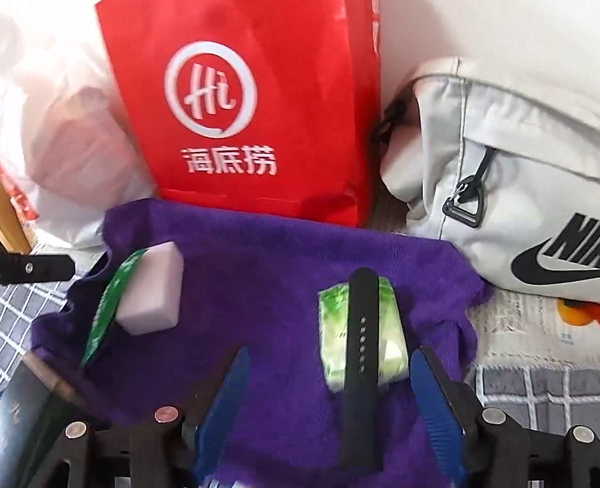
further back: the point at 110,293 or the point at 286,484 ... the point at 110,293
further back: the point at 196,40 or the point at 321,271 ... the point at 321,271
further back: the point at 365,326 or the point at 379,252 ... the point at 379,252
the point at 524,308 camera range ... 0.23 m
